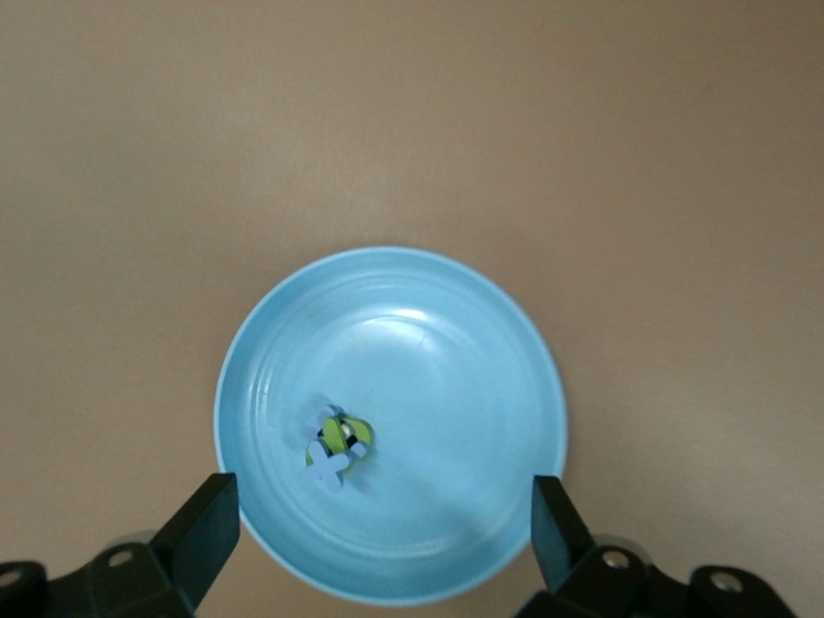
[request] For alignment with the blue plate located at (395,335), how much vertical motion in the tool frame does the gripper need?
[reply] up by 3.7 cm
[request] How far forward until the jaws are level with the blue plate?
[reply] 14.4 cm
